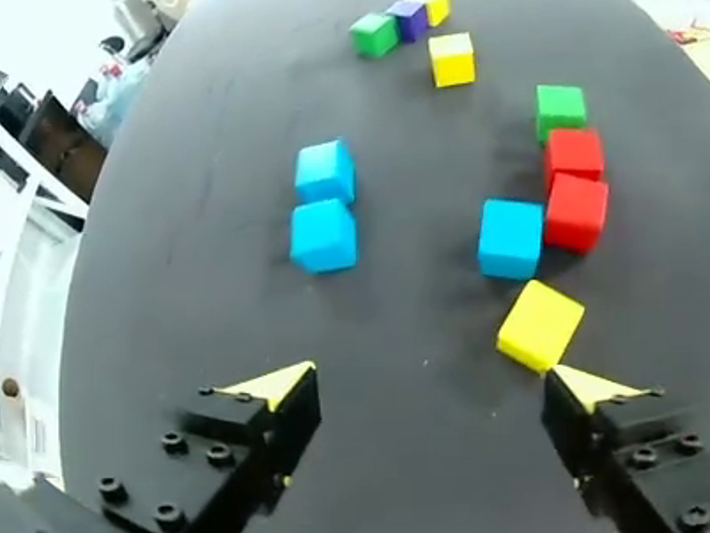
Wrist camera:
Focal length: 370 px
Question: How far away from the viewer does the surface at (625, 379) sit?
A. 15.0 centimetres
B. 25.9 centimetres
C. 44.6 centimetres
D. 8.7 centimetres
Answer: A.

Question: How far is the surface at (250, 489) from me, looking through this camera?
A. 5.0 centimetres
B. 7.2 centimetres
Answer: B.

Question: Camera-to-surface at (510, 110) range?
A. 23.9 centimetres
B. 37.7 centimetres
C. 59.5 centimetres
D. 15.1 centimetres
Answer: A.

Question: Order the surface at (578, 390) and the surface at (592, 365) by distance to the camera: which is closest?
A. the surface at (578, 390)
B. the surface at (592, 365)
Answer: A.

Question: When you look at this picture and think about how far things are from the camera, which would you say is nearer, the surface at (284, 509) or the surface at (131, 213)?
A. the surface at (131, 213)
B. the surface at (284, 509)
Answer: B.

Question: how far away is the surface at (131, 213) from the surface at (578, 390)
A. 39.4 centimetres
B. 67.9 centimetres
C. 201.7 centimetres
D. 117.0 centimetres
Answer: A.

